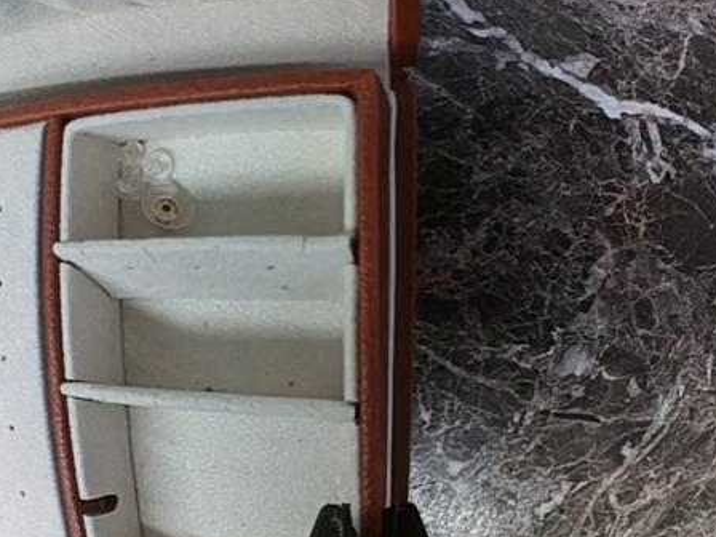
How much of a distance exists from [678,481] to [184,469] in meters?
0.168

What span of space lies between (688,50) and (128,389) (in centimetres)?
19.5

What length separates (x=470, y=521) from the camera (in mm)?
171

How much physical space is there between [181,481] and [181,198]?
56 mm

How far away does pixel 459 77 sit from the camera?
0.163m

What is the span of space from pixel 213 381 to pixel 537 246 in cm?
10.9

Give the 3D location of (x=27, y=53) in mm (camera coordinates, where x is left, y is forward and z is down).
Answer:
(76, 103, -48)

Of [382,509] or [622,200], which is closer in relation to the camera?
[382,509]

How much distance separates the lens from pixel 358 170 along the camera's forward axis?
8.5cm

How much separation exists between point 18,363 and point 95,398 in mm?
18

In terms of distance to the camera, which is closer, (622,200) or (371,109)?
(371,109)

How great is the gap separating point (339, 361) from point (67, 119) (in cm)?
6.8

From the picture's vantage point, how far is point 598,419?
0.544 feet

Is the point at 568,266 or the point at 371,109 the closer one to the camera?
the point at 371,109

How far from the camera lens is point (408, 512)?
0.286 ft

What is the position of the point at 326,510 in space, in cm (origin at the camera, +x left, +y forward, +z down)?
(0.5, 8.9, 4.2)

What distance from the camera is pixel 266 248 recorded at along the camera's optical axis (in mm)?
82

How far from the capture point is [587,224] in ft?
0.534

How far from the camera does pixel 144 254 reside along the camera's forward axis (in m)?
0.086

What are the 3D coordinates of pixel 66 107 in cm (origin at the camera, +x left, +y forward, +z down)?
(5.3, 8.7, -2.9)

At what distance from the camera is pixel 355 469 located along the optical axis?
8.7 cm
